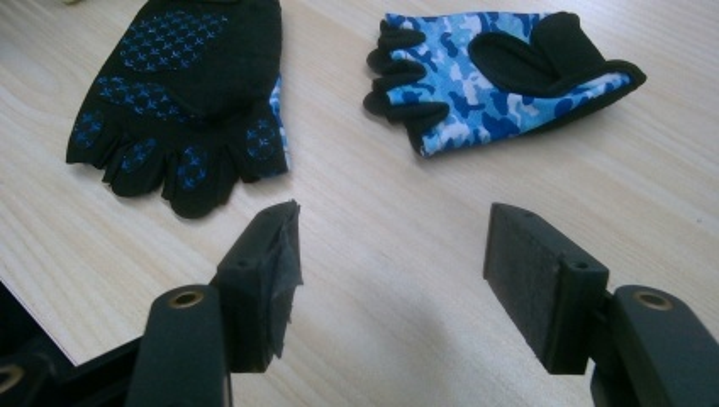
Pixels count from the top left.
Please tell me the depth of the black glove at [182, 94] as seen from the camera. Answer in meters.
The depth is 0.167 m.

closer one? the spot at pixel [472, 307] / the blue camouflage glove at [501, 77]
The spot at pixel [472, 307] is nearer.

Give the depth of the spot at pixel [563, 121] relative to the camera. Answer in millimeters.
Close to 162 mm.

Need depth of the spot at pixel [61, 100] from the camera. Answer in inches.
It's 6.8 in away.

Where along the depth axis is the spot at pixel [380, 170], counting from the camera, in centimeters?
Depth: 16.4 cm.

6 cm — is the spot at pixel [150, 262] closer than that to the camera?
No

